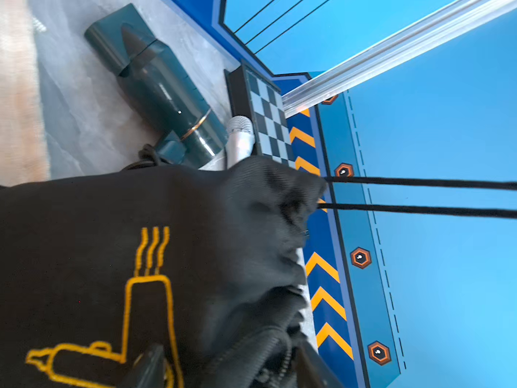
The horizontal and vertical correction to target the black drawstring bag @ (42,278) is eighty millimetres left and nineteen millimetres up.
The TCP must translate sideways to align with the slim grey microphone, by fourteen millimetres right.
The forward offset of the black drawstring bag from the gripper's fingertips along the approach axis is nineteen millimetres.
